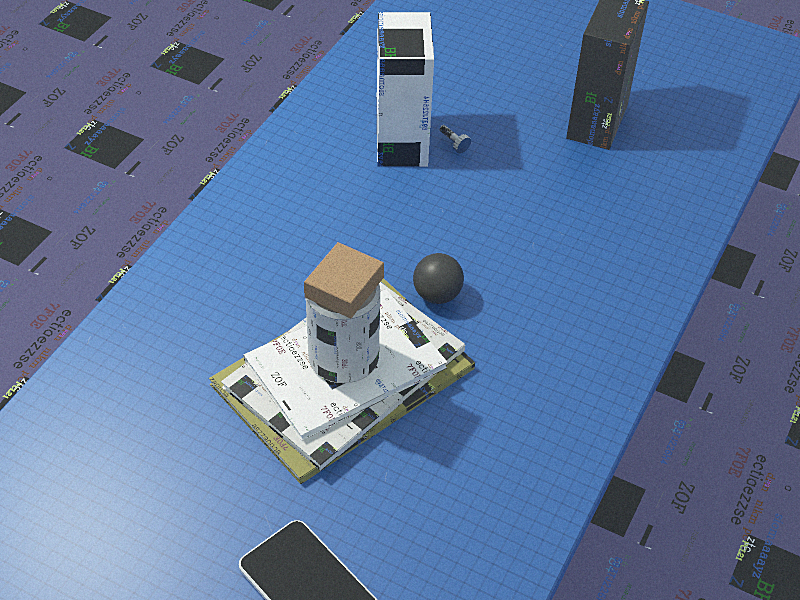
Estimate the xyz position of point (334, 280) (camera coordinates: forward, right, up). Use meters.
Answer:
(1.230, -0.063, 0.019)

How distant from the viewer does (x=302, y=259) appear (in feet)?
4.835

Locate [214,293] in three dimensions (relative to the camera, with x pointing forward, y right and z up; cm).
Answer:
(143.6, -20.9, 0.7)

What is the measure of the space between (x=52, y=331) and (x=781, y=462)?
1368 millimetres

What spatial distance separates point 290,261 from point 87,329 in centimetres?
24.1

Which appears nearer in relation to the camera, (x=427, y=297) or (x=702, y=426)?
(x=427, y=297)

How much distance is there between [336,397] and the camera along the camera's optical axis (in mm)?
1304

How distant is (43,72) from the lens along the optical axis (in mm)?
2928

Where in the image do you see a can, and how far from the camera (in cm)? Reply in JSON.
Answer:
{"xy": [344, 340], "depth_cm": 125.9}

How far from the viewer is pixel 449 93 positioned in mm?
1675

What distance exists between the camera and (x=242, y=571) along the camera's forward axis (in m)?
1.200

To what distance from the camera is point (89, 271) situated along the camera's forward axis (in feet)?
8.298

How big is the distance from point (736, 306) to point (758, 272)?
0.110 m

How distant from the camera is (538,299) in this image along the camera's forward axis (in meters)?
1.443

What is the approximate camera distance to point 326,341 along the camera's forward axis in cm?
126.6

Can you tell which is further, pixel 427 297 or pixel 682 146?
pixel 682 146

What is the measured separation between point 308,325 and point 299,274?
190mm

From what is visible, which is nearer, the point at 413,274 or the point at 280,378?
the point at 280,378

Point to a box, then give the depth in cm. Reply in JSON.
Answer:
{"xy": [344, 280], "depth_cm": 123.0}
